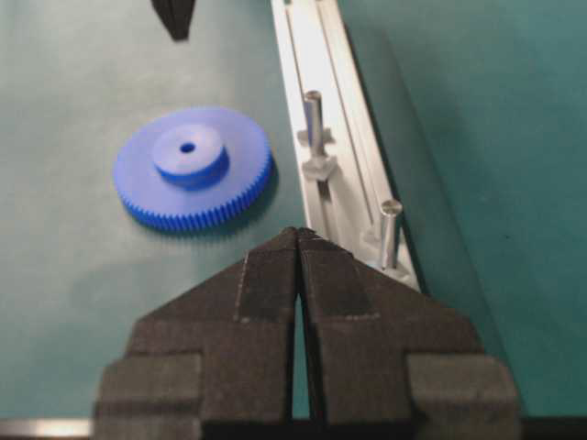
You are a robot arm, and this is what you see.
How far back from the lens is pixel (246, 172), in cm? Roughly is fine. 45 centimetres
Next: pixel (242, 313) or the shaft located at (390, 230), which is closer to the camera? Pixel (242, 313)
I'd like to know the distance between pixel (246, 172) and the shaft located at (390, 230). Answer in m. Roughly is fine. 0.15 metres
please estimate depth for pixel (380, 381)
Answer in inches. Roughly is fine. 3 inches
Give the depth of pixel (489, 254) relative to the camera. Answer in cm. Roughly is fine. 40 centimetres
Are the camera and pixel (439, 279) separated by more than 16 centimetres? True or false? True
